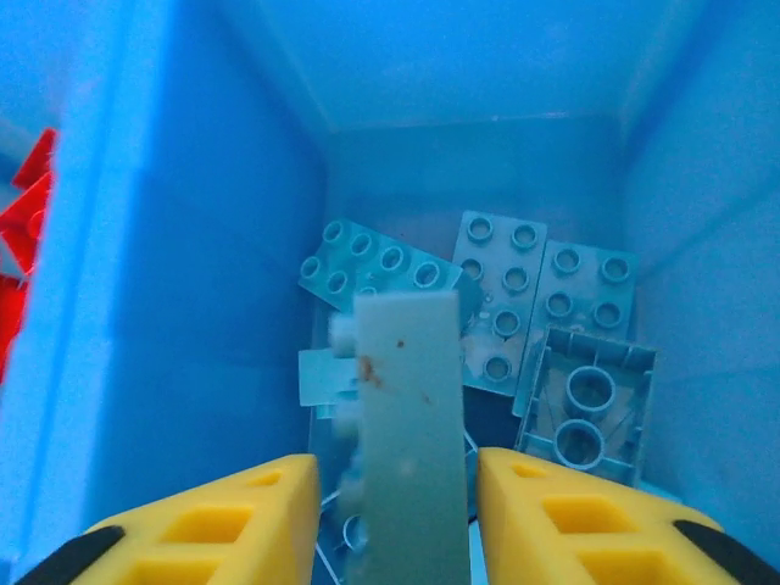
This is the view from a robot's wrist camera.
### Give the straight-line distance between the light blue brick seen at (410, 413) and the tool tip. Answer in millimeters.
about 20 mm

